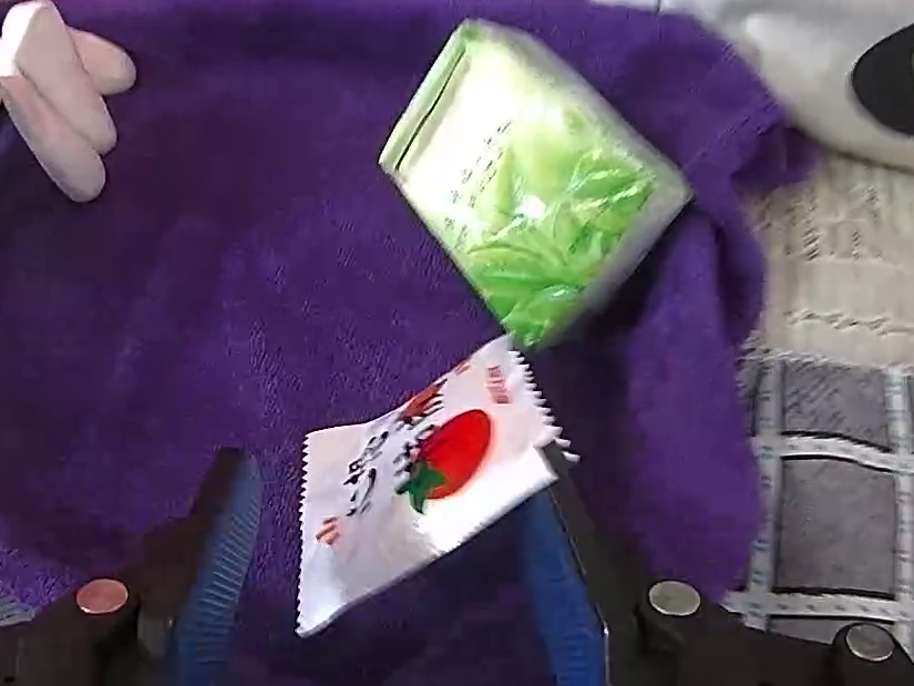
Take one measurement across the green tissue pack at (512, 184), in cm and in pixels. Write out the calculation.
True size: about 5.5 cm
Edge pixels: (448, 252), (598, 94)
Apparent size = sqrt((598 - 448)^2 + (252 - 94)^2) = 218 px
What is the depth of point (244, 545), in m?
0.104
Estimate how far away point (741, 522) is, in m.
0.116
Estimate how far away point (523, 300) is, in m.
0.160
